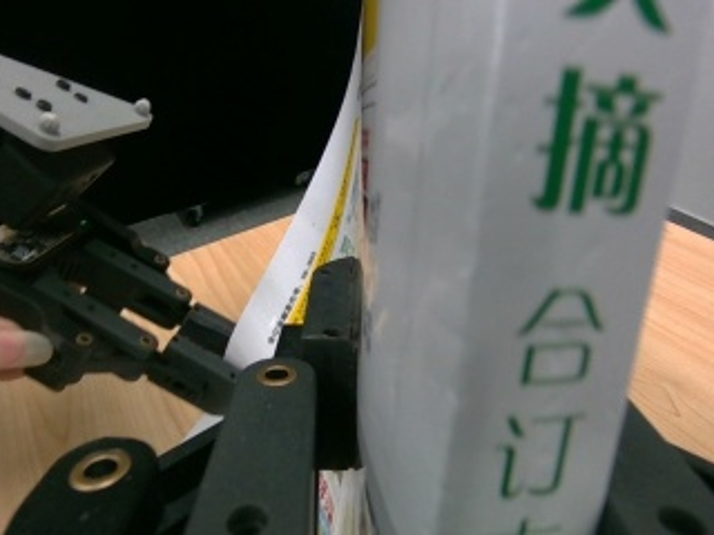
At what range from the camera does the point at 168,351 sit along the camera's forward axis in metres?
0.189

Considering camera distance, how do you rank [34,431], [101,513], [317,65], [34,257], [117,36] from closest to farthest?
[101,513], [34,257], [34,431], [117,36], [317,65]

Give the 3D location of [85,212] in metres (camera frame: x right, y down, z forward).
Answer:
(-0.122, -0.025, 0.217)

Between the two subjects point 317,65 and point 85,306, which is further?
point 317,65

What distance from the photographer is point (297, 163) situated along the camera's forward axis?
1.578 m

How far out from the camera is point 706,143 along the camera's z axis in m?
1.258

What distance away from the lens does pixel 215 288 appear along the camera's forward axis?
0.362m

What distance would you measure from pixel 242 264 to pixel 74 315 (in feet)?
0.682

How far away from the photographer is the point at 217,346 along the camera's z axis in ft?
0.721

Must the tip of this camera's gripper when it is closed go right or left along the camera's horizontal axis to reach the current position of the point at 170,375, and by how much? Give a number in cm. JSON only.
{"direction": "left", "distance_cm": 8.3}

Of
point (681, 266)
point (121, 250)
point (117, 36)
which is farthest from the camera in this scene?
point (117, 36)

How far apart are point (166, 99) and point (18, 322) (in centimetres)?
116.0

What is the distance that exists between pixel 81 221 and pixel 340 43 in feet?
4.406

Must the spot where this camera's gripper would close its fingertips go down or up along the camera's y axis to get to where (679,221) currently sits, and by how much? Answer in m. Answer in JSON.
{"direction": "up", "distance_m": 0.139}

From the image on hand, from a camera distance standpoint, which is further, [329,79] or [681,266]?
[329,79]

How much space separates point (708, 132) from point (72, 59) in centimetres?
152.6

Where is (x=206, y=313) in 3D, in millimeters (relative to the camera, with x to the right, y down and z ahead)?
(-69, 21, 222)

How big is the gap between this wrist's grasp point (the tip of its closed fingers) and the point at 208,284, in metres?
0.280

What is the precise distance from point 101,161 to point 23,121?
44 mm

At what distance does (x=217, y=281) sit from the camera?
36.8 centimetres

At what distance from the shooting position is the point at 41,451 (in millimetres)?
257

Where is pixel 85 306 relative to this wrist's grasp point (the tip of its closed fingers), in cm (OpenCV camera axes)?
(-11.1, 0.8, 7.0)

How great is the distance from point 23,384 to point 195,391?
170mm

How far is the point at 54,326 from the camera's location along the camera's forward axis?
172 mm

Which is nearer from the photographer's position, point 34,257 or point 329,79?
point 34,257

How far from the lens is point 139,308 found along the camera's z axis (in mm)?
227

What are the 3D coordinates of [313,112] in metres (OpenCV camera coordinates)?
(-0.133, -0.477, 1.490)
